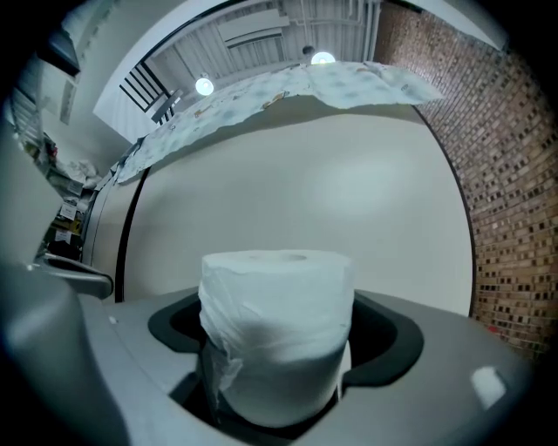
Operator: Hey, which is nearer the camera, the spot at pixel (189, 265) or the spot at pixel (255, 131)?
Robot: the spot at pixel (189, 265)
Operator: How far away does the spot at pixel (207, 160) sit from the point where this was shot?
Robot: 250 mm
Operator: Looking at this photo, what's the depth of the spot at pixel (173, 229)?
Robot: 224 mm
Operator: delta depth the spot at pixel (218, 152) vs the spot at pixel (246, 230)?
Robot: 70 mm
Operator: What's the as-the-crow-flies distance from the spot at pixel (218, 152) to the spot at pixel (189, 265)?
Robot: 229 mm
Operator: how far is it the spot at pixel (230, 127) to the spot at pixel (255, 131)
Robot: 65 mm
